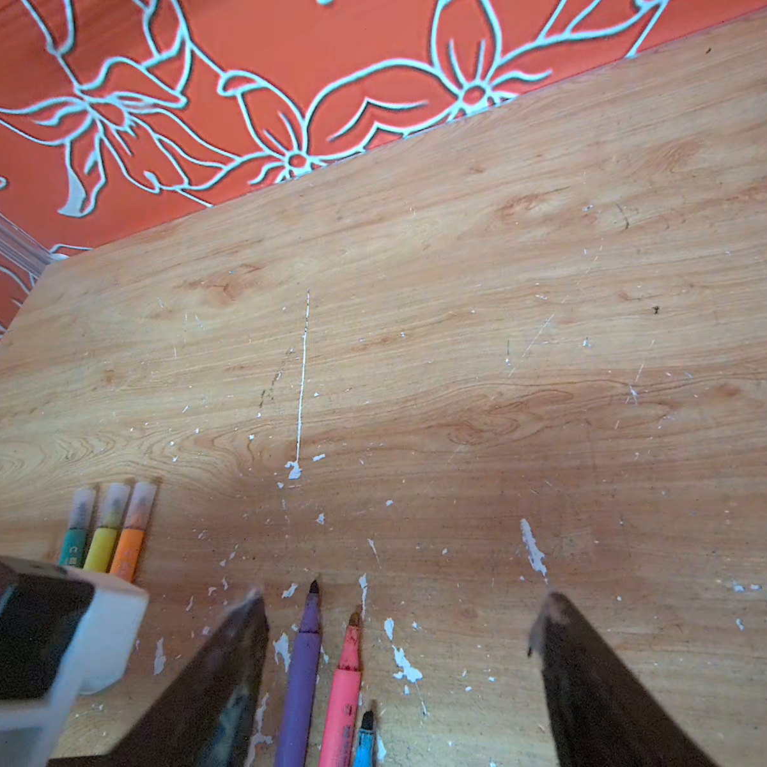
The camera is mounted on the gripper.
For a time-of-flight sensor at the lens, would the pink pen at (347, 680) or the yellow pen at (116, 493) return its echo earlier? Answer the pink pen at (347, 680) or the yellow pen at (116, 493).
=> the pink pen
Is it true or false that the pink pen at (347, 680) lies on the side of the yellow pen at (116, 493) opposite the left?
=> true
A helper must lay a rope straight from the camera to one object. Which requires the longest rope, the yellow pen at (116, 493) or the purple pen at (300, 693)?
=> the yellow pen
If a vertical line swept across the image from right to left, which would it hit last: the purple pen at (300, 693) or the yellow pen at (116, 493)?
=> the yellow pen
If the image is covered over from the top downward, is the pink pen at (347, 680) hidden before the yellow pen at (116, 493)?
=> no
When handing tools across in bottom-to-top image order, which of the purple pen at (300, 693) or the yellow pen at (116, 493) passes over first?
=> the purple pen
